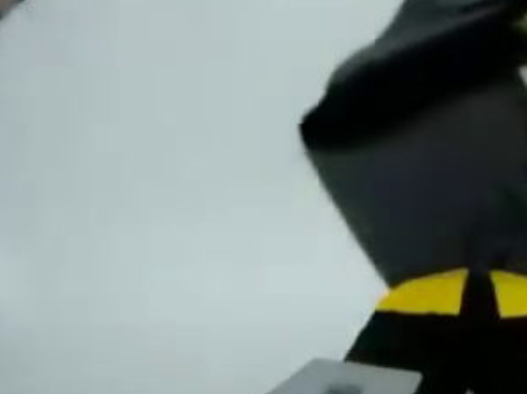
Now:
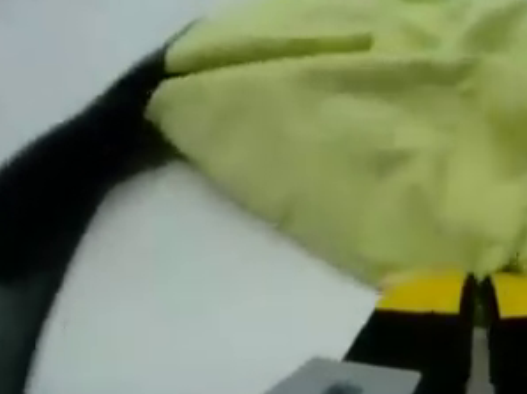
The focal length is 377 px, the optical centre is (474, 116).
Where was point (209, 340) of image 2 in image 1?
out of view
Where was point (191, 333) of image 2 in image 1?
out of view
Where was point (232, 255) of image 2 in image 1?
out of view
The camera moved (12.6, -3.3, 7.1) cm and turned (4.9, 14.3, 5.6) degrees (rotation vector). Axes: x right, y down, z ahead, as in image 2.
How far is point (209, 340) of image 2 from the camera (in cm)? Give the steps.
In image 1: out of view, so can't triangulate
Depth by eye ≈ 9.2 cm
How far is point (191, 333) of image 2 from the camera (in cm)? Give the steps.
In image 1: out of view, so can't triangulate
Depth by eye ≈ 9.1 cm
